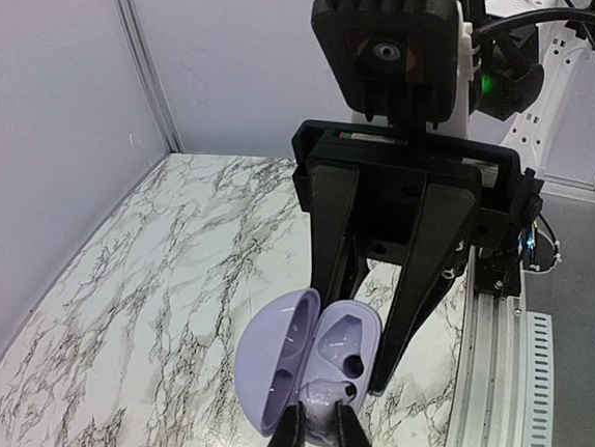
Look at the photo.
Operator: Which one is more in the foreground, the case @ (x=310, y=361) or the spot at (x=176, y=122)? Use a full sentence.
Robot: Between the spot at (x=176, y=122) and the case @ (x=310, y=361), the nearer to the camera turns out to be the case @ (x=310, y=361).
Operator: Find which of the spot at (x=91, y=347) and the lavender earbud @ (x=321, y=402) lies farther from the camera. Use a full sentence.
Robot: Measured from the camera, the farther of the spot at (x=91, y=347) and the lavender earbud @ (x=321, y=402) is the spot at (x=91, y=347).
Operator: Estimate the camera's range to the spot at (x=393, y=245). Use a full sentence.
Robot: In this image, the depth of the spot at (x=393, y=245) is roughly 16 cm.
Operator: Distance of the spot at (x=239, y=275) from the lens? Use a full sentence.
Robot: In this image, the depth of the spot at (x=239, y=275) is roughly 52 cm.
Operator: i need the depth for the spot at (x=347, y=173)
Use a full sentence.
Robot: The camera sees the spot at (x=347, y=173) at a depth of 13 cm.
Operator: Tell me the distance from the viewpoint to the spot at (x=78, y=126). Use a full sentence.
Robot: The distance between the lens and the spot at (x=78, y=126) is 62 cm.
